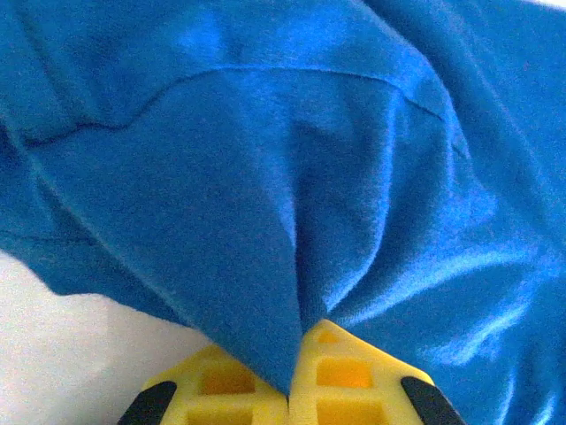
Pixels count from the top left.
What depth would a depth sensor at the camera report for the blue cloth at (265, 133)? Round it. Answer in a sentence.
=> The distance from the camera to the blue cloth at (265, 133) is 9 centimetres.
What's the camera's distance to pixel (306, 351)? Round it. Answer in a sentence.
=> Relative to the camera, pixel (306, 351) sits at a depth of 7 centimetres.
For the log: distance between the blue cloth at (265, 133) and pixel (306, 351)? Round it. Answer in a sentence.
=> The 3D distance between the blue cloth at (265, 133) and pixel (306, 351) comes to 5 centimetres.
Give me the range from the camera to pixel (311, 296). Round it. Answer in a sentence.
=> The camera sees pixel (311, 296) at a depth of 9 centimetres.
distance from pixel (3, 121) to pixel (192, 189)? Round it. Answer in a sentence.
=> The 3D distance between pixel (3, 121) and pixel (192, 189) comes to 4 centimetres.
